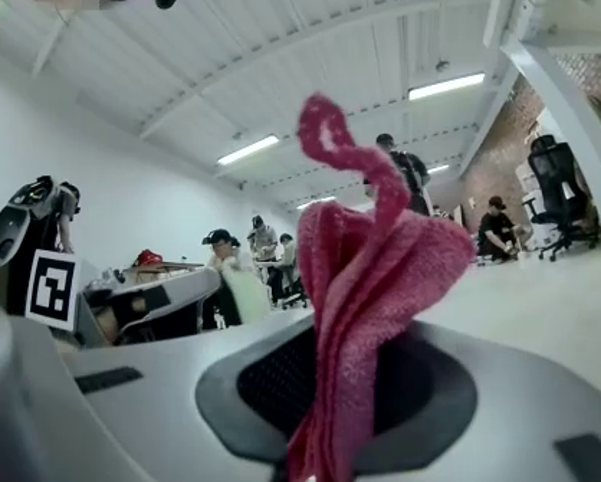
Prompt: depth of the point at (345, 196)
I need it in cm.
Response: 591.4 centimetres

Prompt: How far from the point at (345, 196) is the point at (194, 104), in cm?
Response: 439.3 centimetres

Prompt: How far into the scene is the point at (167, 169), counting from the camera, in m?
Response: 3.414 metres

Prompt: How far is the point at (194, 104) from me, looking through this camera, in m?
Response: 2.641 metres

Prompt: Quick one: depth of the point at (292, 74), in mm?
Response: 2329 millimetres

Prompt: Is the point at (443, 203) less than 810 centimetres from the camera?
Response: yes

